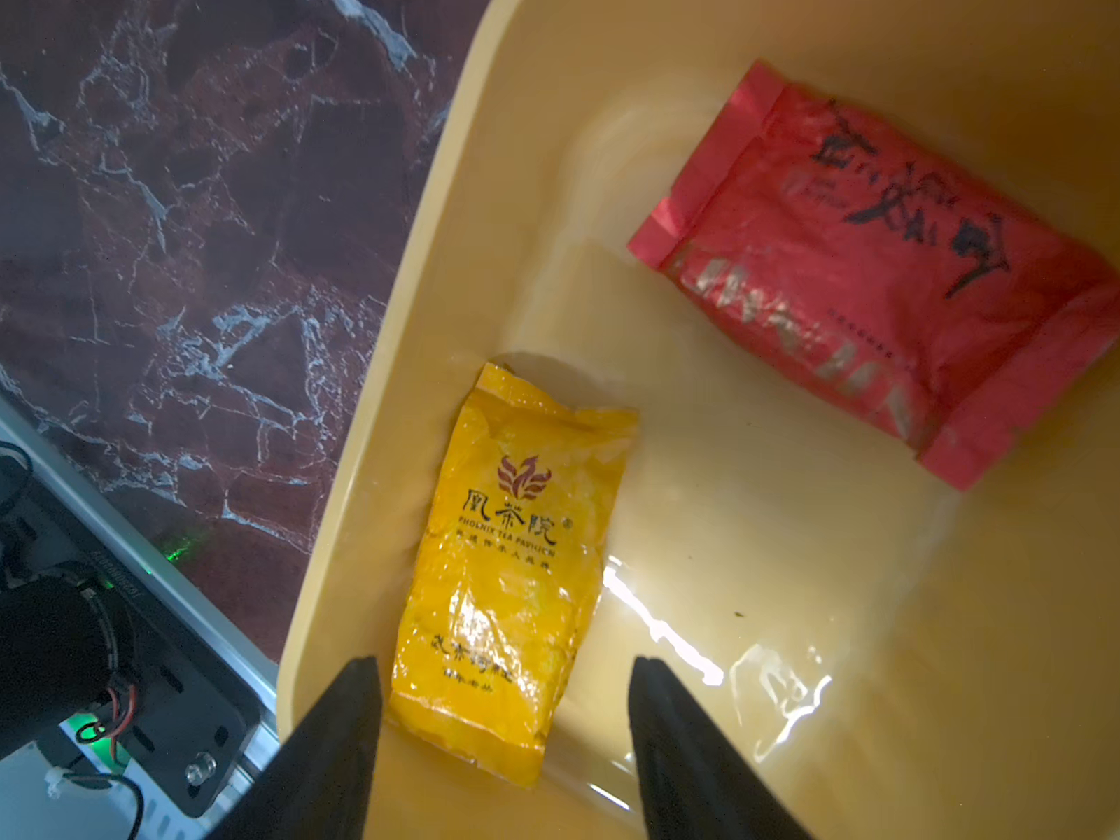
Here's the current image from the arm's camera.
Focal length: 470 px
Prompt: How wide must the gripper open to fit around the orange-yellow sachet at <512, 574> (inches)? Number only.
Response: 2.2

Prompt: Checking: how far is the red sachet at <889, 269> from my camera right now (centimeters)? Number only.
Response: 10.7

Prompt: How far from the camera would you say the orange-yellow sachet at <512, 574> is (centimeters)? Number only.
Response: 13.9

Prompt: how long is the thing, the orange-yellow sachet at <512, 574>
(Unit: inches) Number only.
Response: 4.3

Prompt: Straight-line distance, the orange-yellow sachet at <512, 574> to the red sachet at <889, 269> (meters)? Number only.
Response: 0.118

